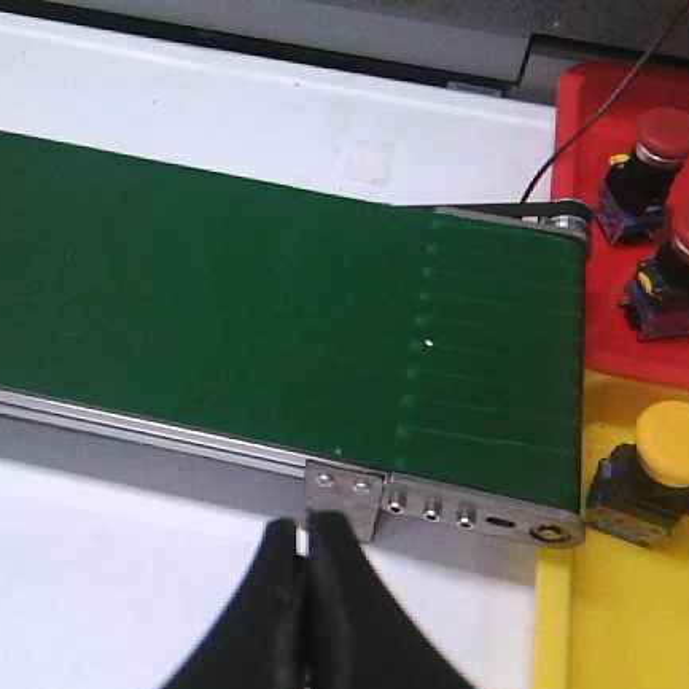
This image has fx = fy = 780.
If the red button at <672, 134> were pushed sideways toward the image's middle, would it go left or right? left
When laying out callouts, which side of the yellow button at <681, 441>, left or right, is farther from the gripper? right
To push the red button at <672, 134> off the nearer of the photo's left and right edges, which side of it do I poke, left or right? left
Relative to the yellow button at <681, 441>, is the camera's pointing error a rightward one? no
